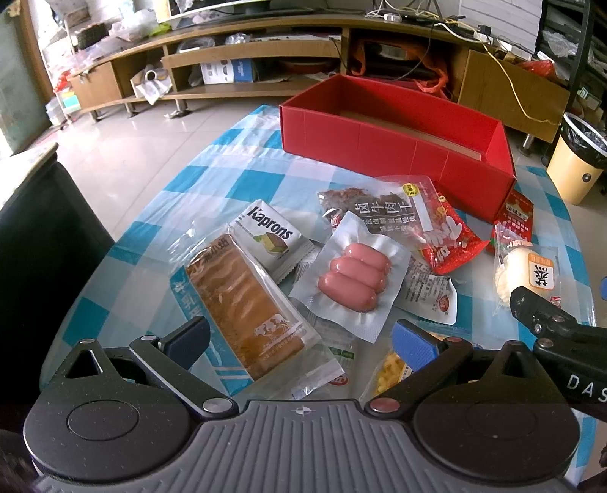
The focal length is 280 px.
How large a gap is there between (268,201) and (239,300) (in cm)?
15.2

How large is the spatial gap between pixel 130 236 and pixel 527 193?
21.33 inches

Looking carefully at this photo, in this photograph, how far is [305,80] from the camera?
93.5cm

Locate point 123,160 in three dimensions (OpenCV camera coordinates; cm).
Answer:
(-71.4, -37.9, 92.0)

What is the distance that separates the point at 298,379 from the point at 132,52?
4.566ft

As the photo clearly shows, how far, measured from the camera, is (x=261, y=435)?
0.05 metres

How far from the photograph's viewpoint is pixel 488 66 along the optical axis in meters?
0.60

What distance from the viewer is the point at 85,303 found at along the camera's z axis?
0.24 meters

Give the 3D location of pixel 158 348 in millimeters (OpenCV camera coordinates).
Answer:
(-54, 34, 92)

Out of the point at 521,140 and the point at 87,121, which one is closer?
the point at 521,140

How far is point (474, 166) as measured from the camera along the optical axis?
242 millimetres

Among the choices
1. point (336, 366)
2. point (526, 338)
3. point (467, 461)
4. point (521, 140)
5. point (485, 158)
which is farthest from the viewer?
point (521, 140)

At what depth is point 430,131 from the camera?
1.301ft

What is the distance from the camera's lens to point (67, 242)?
24.6 centimetres

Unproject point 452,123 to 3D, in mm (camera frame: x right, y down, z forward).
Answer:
(235, -209, 366)

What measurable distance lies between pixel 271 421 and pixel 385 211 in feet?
0.77

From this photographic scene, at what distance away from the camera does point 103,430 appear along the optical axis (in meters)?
0.04

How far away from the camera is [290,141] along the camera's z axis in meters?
0.35

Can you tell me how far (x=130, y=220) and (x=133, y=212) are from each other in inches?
1.32

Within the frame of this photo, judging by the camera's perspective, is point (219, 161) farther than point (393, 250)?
Yes

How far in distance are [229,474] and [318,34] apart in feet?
3.34

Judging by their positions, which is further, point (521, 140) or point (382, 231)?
point (521, 140)

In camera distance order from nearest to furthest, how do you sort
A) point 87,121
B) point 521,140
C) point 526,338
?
point 526,338 < point 521,140 < point 87,121
